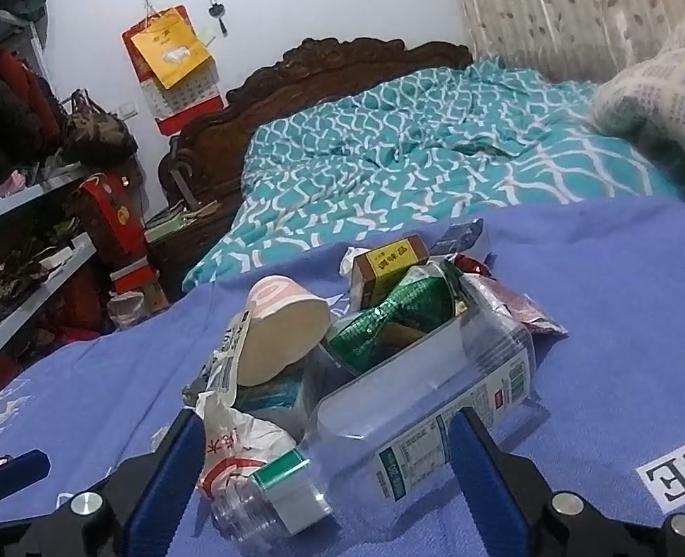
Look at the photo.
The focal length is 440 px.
- From this vantage point, how far off is the point at (205, 305)? Give it in m.
- The point at (205, 305) sits about 0.6 m away.
- How far away does the point at (88, 310) sit from the point where this was shot? Give it in m.
- About 1.8 m.
- Which would the camera see as farther away: the point at (420, 196) or the point at (13, 4)?
- The point at (13, 4) is more distant.
- Which object, the point at (97, 546) or the point at (68, 228), has more distance to the camera?
- The point at (68, 228) is the more distant one.
- Camera-to-point at (6, 80) range? Give it in m.
- The point at (6, 80) sits about 1.3 m away.
- Taking depth into account, what's the distance between the point at (205, 305) and the point at (13, 4)? Give it in m.
- Estimated: 2.1 m.
